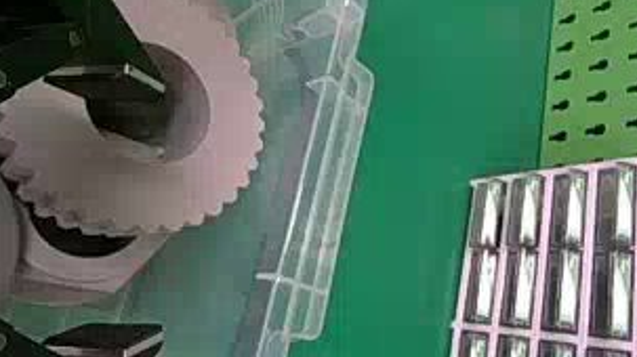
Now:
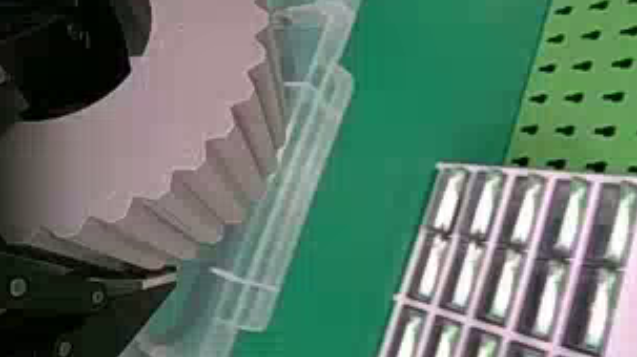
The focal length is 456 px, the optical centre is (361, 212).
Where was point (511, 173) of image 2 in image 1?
[549, 173]
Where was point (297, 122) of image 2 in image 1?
[324, 118]
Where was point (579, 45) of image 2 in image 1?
[590, 47]
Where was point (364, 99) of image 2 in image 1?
[386, 125]
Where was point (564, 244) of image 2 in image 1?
[623, 233]
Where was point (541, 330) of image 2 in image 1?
[618, 329]
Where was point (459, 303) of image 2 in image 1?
[521, 317]
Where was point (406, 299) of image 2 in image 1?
[464, 323]
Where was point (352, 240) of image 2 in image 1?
[397, 267]
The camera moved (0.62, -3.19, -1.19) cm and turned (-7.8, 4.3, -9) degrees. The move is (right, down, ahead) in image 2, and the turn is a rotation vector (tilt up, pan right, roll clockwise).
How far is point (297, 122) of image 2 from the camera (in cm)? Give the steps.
Same point in image 1: (324, 118)
Lens distortion: small
Corrected for the turn = (324, 118) rotated by (7.8, -4.3, 9) degrees = (308, 42)
Shift in y = 42 − 122 = -80 px
Pixels from centre = 42 − 212 = -170 px
Depth = (focal length × move down − pixels from centre × move ahead) ÷ shift = (456 × (-3.19) − (-170) × (-1.19)) ÷ (-80) = (-1454.64 − 202.3) ÷ (-80) = -1656.94 ÷ (-80) = 20.7 cm
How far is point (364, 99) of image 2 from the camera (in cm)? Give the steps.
Same point in image 1: (386, 125)
Lens distortion: small
Corrected for the turn = (386, 125) rotated by (7.8, -4.3, 9) degrees = (371, 62)
Shift in y = 62 − 99 = -37 px
Pixels from centre = 62 − 212 = -150 px
Depth = (focal length × move down − pixels from centre × move ahead) ÷ shift = (456 × (-3.19) − (-150) × (-1.19)) ÷ (-37) = (-1454.64 − 178.5) ÷ (-37) = -1633.14 ÷ (-37) = 44.1 cm
